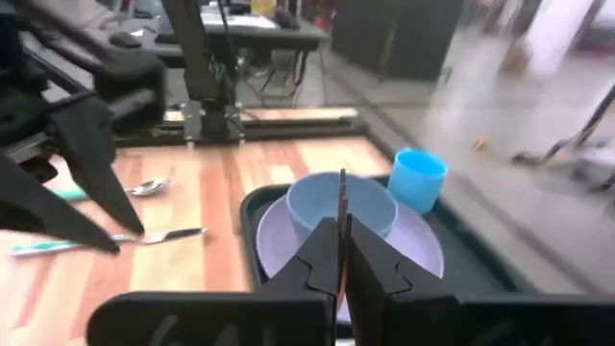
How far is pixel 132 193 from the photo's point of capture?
1.674ft

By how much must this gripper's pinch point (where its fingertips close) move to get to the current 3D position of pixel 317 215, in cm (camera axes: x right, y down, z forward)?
(0.3, 4.4, 36.3)

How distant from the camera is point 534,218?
2087mm

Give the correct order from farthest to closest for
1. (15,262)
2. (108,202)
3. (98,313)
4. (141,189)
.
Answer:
(141,189) > (15,262) > (108,202) > (98,313)

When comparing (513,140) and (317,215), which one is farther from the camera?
(513,140)

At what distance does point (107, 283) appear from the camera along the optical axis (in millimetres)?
371

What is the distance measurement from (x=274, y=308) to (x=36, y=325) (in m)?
0.423

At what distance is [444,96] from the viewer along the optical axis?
162.94 inches

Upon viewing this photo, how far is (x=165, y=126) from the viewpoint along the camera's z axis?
67.9 cm

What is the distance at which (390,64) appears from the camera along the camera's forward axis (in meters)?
4.115

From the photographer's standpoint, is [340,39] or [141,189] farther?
[340,39]

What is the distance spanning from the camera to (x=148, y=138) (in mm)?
632

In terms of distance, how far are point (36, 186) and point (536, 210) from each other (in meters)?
2.667

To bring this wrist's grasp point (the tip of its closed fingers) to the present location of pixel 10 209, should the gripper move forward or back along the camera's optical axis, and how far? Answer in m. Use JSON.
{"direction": "forward", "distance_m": 0.042}

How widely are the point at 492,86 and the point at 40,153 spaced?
550.6 cm

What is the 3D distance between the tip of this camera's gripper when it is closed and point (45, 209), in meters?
0.146

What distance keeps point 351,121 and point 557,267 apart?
1714 mm

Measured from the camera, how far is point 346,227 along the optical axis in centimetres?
9.4

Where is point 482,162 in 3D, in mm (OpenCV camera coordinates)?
(1504, -101, 2673)

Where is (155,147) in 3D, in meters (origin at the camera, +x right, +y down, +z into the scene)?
(-0.316, -0.056, 0.640)

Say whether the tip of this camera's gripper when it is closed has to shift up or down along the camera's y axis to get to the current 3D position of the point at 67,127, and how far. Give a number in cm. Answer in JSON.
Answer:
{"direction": "up", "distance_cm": 4.4}

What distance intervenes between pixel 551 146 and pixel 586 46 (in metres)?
2.416

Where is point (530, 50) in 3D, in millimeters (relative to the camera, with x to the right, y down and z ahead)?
(3322, -1855, 4604)

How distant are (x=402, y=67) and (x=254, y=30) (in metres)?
3.480

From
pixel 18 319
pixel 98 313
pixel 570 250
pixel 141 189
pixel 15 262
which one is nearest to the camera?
pixel 98 313

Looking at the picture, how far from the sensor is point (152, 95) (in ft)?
0.741

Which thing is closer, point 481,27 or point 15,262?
point 15,262
